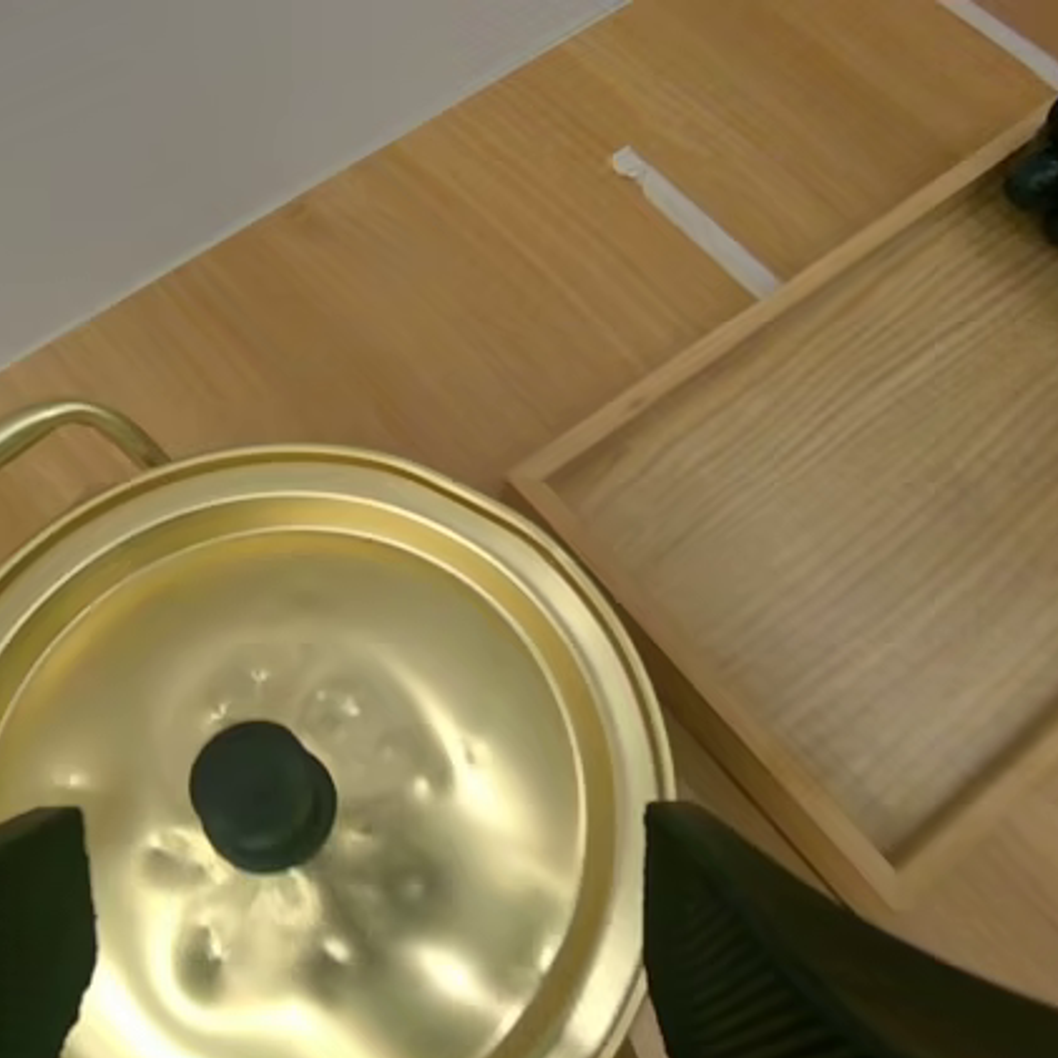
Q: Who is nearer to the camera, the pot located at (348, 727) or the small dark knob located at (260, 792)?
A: small dark knob
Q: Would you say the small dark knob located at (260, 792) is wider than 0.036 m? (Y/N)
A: N
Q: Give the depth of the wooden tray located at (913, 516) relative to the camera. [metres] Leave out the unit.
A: 0.30
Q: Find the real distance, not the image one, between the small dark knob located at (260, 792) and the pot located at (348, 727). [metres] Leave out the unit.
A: 0.03
